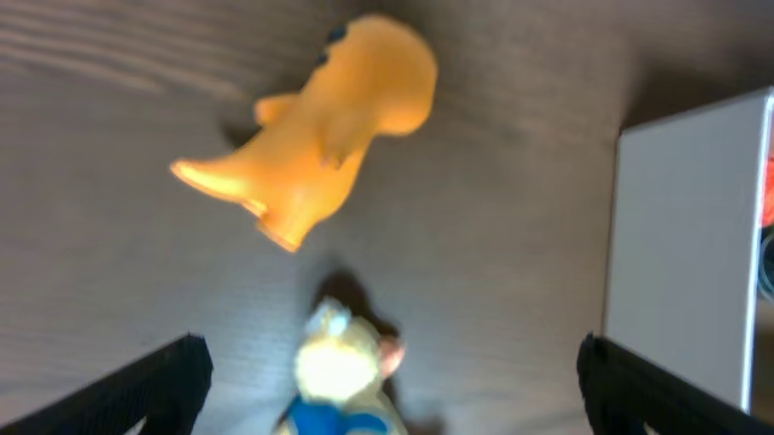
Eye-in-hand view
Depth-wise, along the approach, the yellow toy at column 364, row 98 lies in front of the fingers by 136 millimeters.
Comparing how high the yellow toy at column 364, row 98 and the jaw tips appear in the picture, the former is higher.
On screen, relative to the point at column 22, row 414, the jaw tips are higher.
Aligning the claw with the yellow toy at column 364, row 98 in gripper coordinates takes 13 millimeters left and 39 millimeters up.
